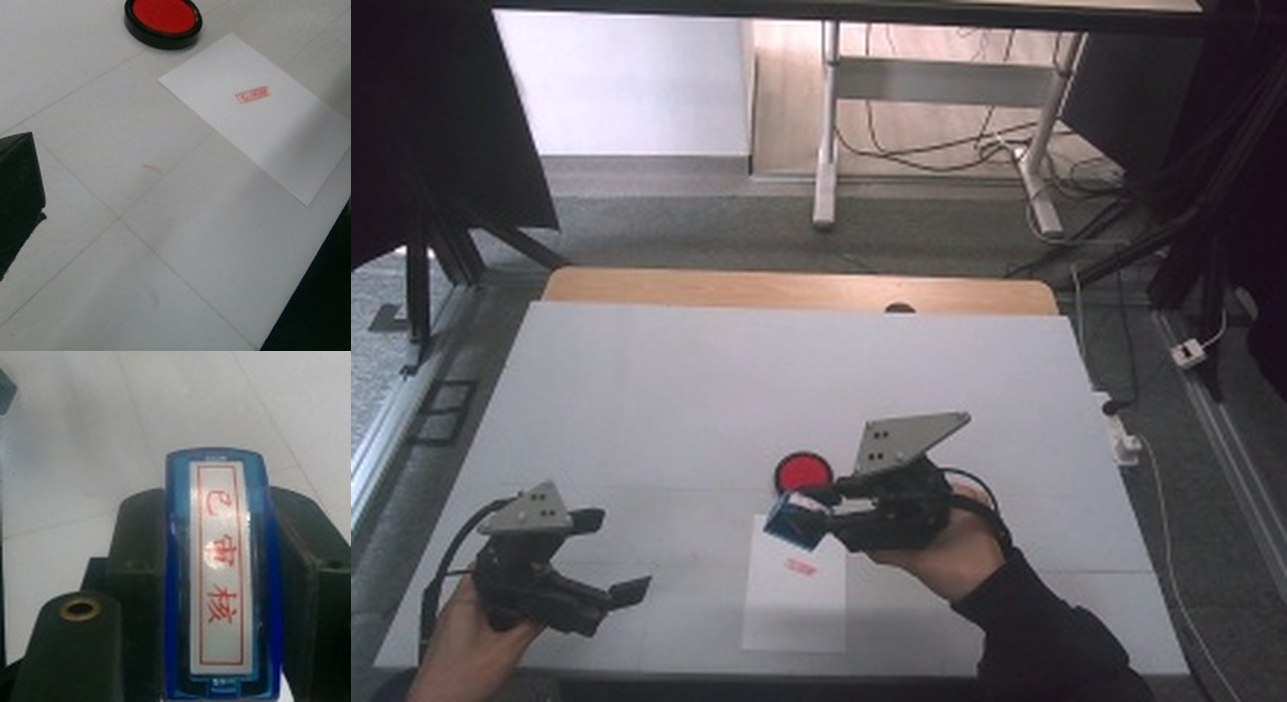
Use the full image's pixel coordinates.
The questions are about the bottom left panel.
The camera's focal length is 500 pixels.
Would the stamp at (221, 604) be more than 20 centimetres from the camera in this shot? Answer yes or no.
No
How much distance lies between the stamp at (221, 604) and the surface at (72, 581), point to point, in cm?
About 22.3 centimetres
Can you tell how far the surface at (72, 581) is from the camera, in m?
About 0.294 metres
